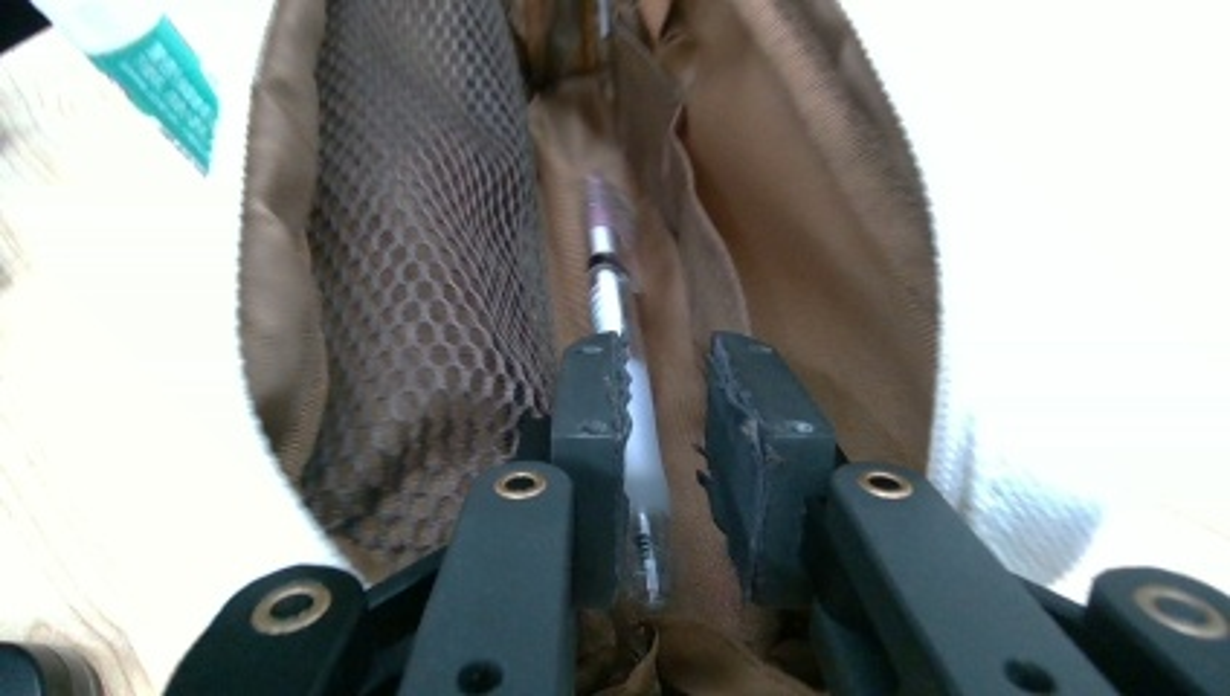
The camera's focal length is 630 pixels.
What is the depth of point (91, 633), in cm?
16.7
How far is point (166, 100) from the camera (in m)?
0.192
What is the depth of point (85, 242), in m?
0.248
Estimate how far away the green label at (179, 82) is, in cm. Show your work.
True size ≈ 2.2 cm
Edges: (147, 115), (199, 64)
Apparent size = √((199 - 147)² + (115 - 64)²) = 73 px
Distance from the camera = focal length × true size / apparent size = 630 × 2.2 / 73 = 19.0 cm
